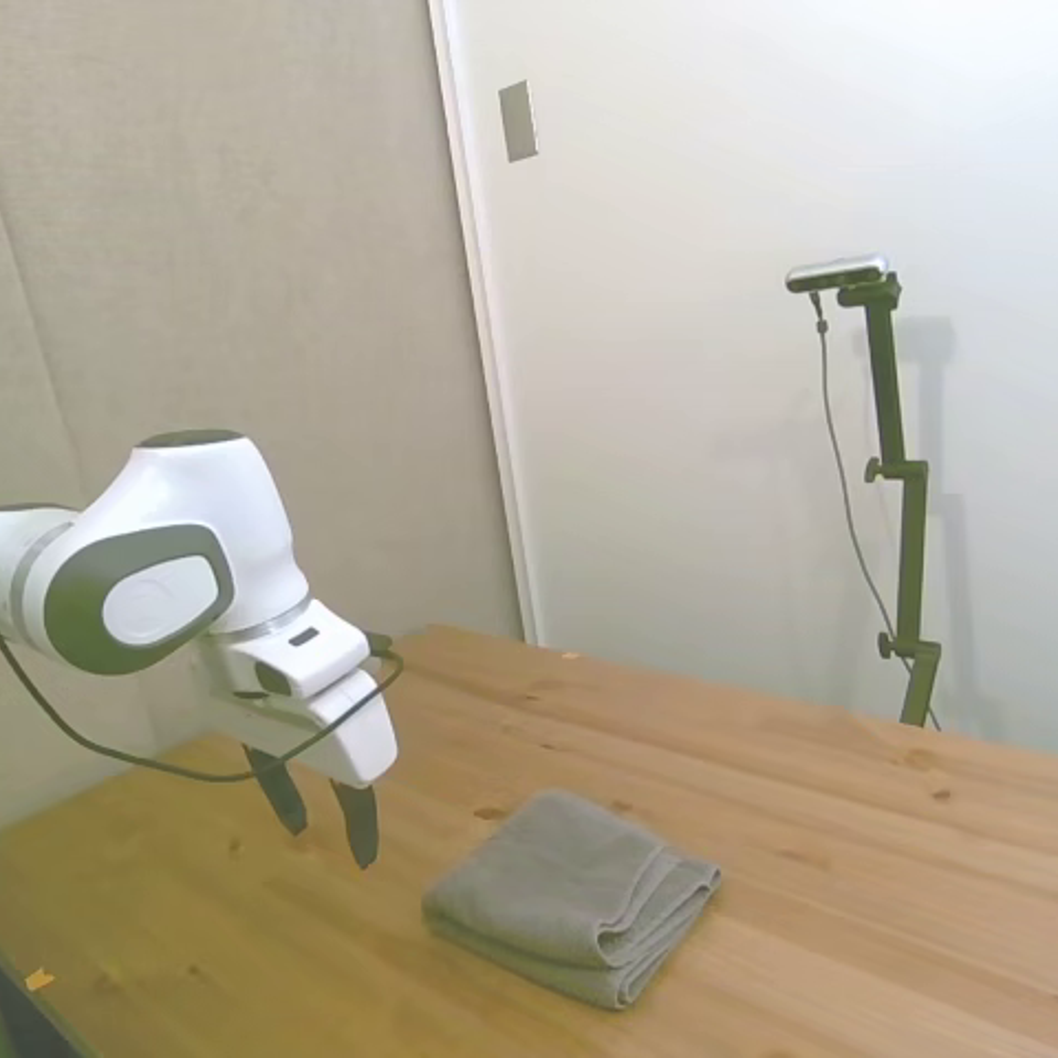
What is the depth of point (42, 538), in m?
0.538
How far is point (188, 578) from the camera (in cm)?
53.4
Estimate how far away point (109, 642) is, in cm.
50.7
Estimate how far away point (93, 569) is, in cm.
50.1
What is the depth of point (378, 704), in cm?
61.0
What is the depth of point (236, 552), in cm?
57.6
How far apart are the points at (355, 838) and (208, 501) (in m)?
0.281
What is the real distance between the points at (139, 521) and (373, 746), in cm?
21.4
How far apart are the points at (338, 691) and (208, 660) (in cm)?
9.8
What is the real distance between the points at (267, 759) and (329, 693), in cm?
15.4
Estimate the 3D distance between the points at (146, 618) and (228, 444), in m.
0.125
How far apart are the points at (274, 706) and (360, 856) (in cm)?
13.7
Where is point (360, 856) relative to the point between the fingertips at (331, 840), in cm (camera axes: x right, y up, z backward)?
3.2, 0.2, 3.9
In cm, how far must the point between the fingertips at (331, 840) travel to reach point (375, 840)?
5.1
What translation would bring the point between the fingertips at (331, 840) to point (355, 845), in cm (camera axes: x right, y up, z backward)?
3.1, 1.3, 4.6
